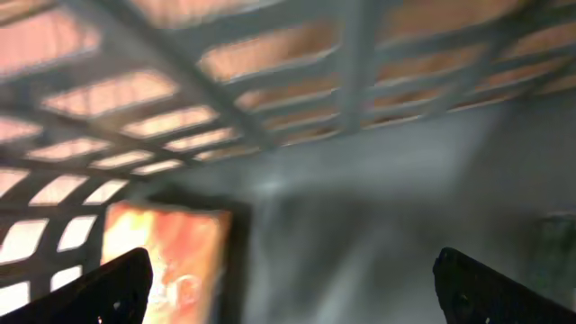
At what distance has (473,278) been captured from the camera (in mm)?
73

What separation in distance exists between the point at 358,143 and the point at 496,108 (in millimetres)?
66

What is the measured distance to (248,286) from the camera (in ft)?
0.498

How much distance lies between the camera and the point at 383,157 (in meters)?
0.140

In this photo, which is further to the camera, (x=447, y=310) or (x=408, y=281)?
(x=408, y=281)

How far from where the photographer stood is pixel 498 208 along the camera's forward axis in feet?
0.439

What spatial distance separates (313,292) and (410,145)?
0.285 ft

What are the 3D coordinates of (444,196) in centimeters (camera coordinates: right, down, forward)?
(7.2, 1.6, 13.7)

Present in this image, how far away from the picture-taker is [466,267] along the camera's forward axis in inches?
3.04

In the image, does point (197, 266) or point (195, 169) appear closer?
point (197, 266)

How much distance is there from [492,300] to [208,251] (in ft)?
0.326

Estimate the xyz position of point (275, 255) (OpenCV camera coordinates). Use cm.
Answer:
(-0.7, 4.8, 15.1)

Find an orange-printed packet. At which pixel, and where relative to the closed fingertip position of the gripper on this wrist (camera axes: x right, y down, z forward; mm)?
(162, 261), offset (-55, 9, 32)

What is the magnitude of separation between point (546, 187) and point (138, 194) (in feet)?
0.675

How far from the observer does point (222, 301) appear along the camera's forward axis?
152 millimetres

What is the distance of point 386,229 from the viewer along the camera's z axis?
143 millimetres

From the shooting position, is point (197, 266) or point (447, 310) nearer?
point (447, 310)

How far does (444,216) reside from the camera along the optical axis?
0.138 m
